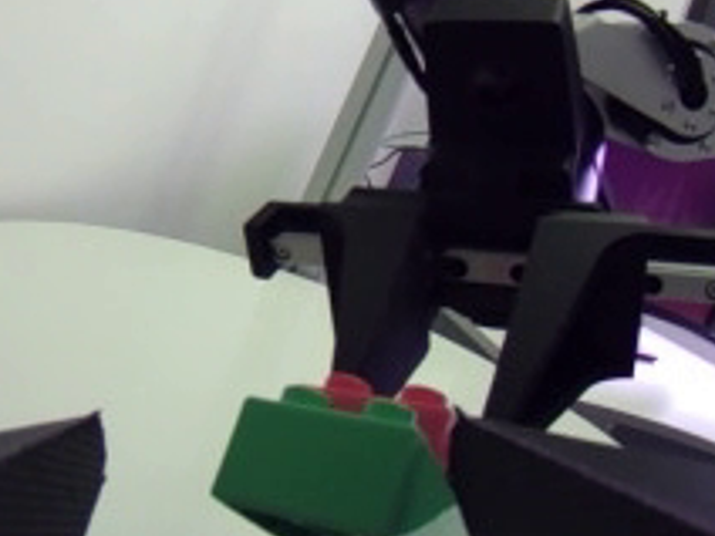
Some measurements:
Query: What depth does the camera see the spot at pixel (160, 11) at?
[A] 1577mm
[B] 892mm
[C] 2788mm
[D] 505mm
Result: B
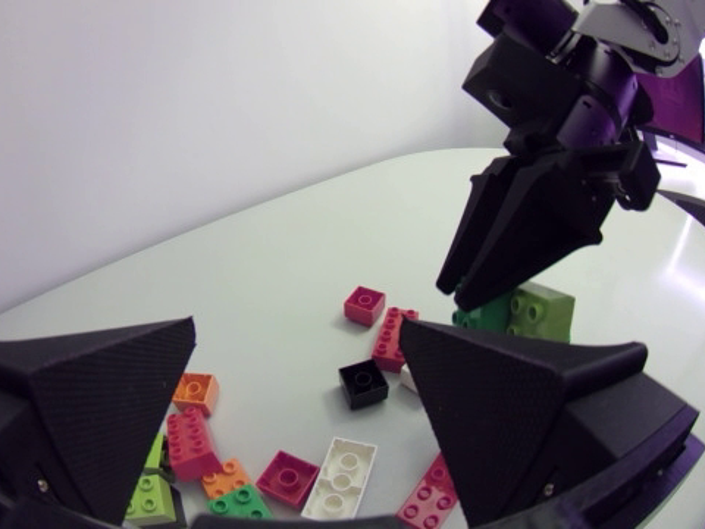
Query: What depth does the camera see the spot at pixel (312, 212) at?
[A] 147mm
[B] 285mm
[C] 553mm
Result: C
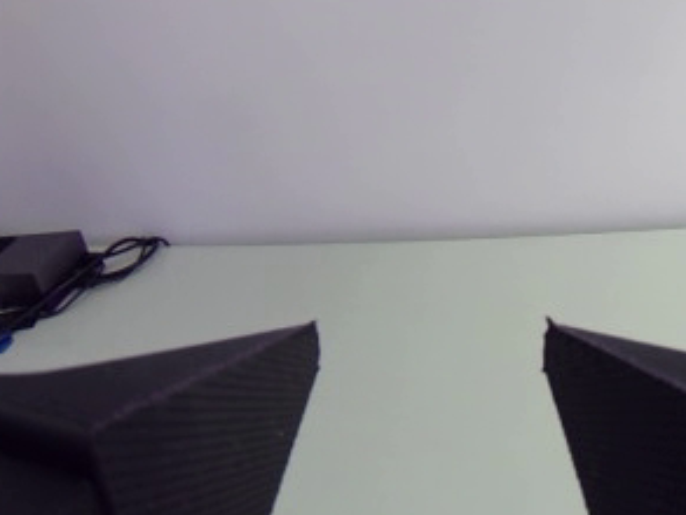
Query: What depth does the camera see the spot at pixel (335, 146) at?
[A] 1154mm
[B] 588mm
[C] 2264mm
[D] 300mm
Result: B
